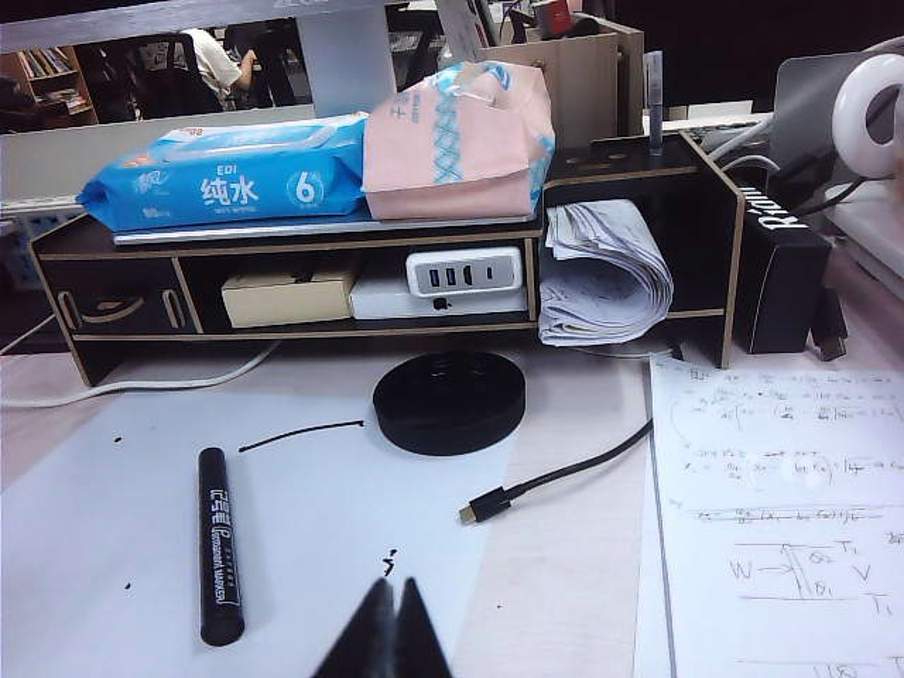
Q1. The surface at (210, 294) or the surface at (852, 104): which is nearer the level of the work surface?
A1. the surface at (210, 294)

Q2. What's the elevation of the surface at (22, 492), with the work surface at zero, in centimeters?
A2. 0.0 cm

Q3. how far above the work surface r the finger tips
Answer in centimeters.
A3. 16.4 cm

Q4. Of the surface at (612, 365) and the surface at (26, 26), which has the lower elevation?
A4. the surface at (612, 365)

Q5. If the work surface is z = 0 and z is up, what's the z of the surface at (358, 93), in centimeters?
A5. 17.7 cm

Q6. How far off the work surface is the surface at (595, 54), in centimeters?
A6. 18.3 cm

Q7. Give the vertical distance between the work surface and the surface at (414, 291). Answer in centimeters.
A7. 6.7 cm

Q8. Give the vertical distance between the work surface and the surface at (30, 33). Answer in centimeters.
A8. 24.7 cm

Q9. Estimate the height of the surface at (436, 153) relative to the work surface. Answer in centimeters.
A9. 15.6 cm

